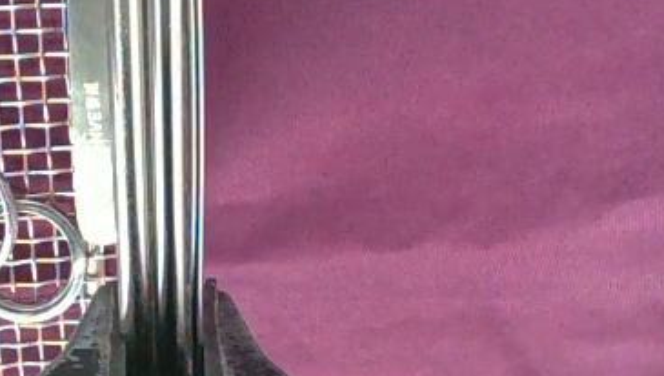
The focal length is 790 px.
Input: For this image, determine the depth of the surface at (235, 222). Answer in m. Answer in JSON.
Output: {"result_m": 0.186}
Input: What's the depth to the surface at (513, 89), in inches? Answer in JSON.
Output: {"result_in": 7.4}
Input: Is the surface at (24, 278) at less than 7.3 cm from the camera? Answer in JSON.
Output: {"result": false}
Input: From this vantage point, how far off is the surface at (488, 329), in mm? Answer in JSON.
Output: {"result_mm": 215}
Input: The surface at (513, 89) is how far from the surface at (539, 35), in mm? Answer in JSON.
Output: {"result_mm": 13}
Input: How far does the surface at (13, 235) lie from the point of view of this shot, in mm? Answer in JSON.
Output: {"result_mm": 162}
